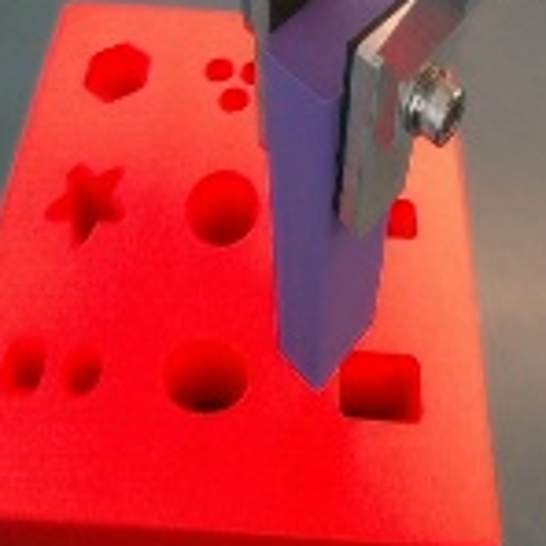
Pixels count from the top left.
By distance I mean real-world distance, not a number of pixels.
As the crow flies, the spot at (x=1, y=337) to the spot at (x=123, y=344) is 5.3cm.
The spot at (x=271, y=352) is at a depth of 25.2cm.
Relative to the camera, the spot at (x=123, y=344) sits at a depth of 25.3cm.
